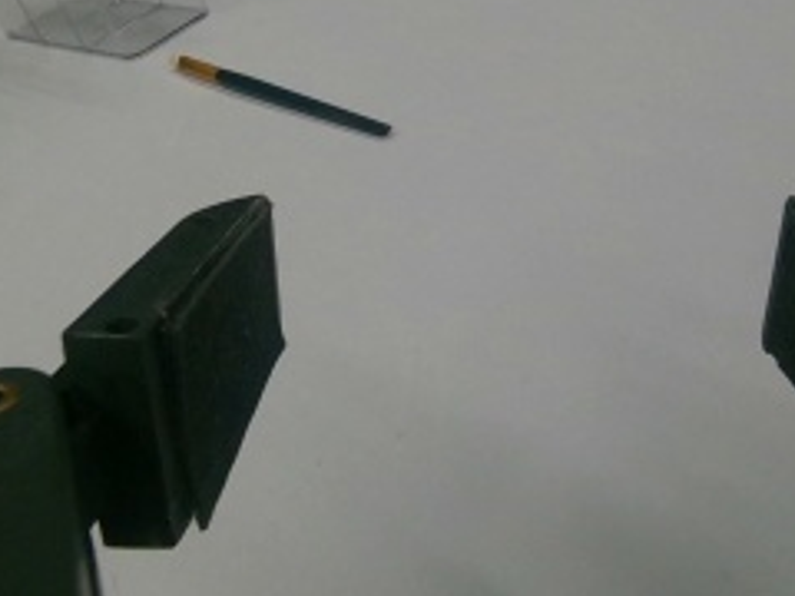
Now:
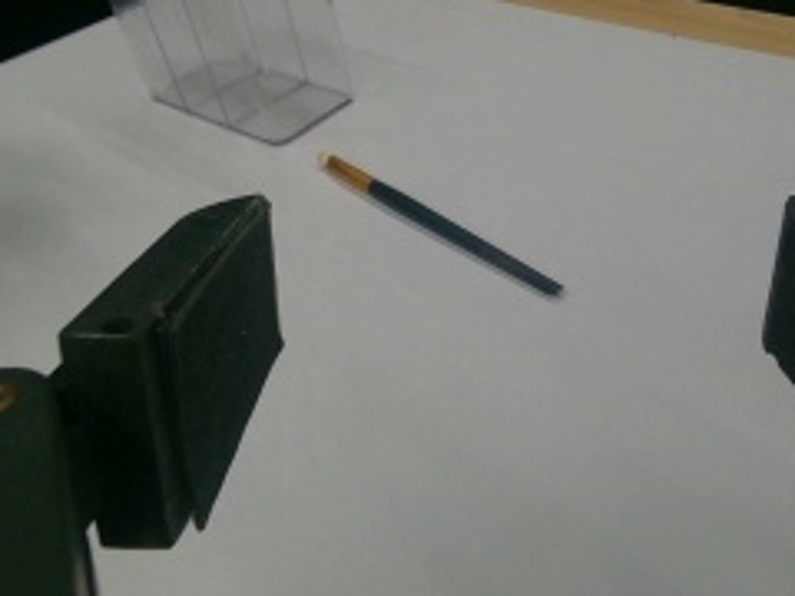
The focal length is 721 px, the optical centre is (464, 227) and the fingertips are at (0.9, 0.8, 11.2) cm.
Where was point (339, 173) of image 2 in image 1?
[189, 71]
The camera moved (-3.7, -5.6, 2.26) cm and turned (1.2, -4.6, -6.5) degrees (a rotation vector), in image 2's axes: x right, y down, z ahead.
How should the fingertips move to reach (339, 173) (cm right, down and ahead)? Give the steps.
Same point in image 1: (189, 71)
Lens distortion: small
With the camera's turn undone = (189, 71) rotated by (-1.2, 4.6, 6.5) degrees = (272, 65)
Disparity in y = 65 − 173 = -108 px
Pixels from centre = 65 − 227 = -162 px
Depth = (focal length × move down − pixels from centre × move ahead) ÷ disparity = (721 × (-5.6) − (-162) × 2.26) ÷ (-108) = (-4037.6 − (-366.12)) ÷ (-108) = -3671.48 ÷ (-108) = 34.0 cm
Right of the camera = (x − centre x) × depth ÷ focal length = (339 − 464) × 34.0 ÷ 721 = -5.9 cm
Down from the camera = (y − centre y) × depth ÷ focal length = (173 − 227) × 34.0 ÷ 721 = -2.5 cm
Offset = (right, down, depth) − fingertips = (-5.9, -2.5, 34.0) − (0.9, 0.8, 11.2) = (-6.8, -3.3, 22.8) cm
Is that point where the fingertips would close? no
